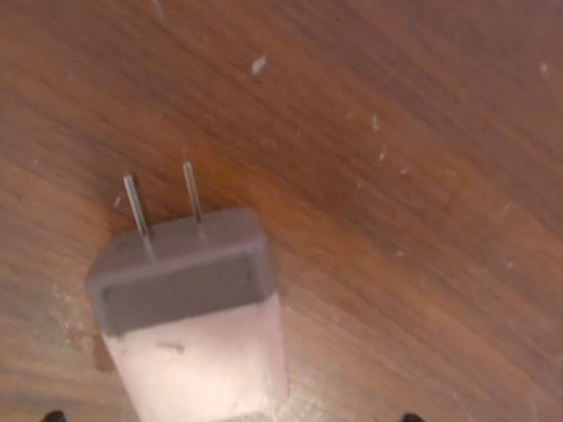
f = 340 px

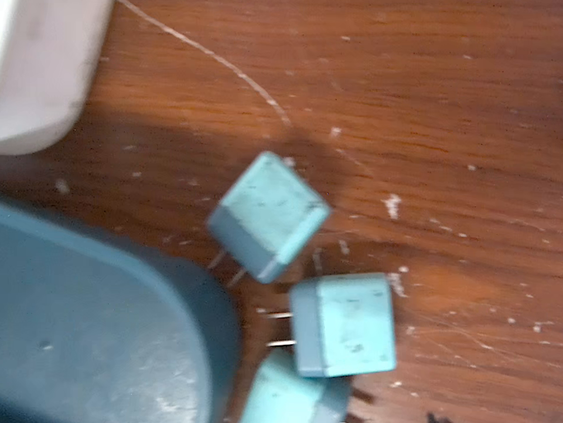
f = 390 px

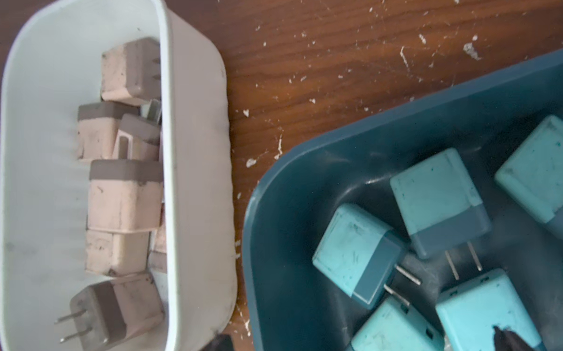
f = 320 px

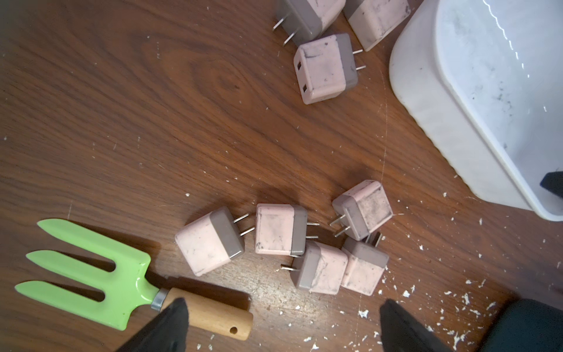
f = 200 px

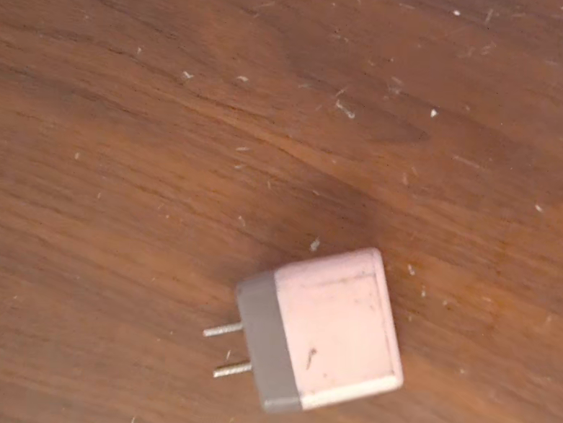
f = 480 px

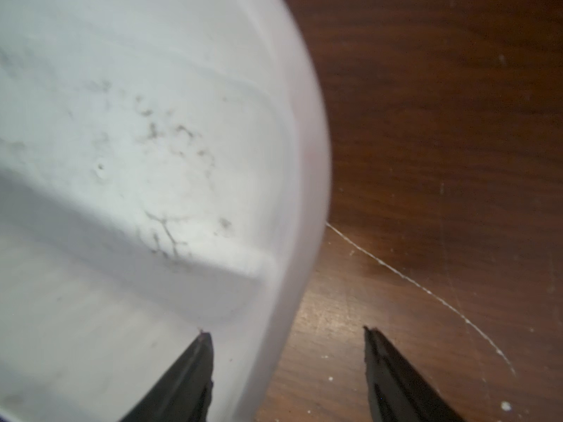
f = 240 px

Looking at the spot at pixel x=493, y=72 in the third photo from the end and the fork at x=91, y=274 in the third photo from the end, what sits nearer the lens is the fork at x=91, y=274 in the third photo from the end.
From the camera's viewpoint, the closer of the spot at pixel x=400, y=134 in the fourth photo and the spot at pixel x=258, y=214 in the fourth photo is the spot at pixel x=258, y=214 in the fourth photo.
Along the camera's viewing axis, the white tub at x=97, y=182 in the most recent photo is 0.120 m out.
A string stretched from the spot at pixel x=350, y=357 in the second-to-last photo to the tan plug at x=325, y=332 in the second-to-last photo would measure 0.010 m.
